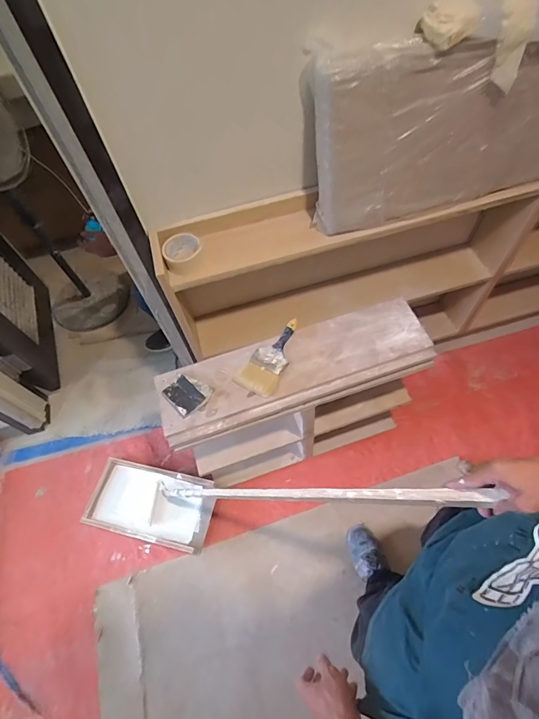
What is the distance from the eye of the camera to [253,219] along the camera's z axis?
1.07m

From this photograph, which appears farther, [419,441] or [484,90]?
[419,441]

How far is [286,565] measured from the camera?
1.36 m

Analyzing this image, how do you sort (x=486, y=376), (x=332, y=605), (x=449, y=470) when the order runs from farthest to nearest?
(x=486, y=376) → (x=449, y=470) → (x=332, y=605)

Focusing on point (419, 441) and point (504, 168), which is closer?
point (504, 168)

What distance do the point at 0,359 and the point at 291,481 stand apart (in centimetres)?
122.8

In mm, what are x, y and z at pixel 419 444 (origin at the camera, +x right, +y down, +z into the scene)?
(621, 349, 1576)

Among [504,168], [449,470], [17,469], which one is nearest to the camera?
[504,168]

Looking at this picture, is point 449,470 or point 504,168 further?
point 449,470

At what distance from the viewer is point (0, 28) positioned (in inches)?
22.65

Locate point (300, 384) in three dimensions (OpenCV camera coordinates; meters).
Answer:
(0.082, 0.067, 1.009)

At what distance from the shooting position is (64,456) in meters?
1.60

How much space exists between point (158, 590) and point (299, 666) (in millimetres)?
524

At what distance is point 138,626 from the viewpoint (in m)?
1.28

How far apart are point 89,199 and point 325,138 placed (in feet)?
1.78

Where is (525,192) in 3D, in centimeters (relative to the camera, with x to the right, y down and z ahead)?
(73.8, -48.1, 110.1)

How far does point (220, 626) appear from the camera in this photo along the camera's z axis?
1.29 m

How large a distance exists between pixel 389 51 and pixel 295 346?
66.0 cm

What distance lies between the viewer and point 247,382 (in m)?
0.97

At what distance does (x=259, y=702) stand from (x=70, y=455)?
111.9 centimetres

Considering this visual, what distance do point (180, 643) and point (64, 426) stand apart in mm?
986

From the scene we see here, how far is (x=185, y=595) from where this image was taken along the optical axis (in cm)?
132.3

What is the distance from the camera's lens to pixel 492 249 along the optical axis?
1.40m
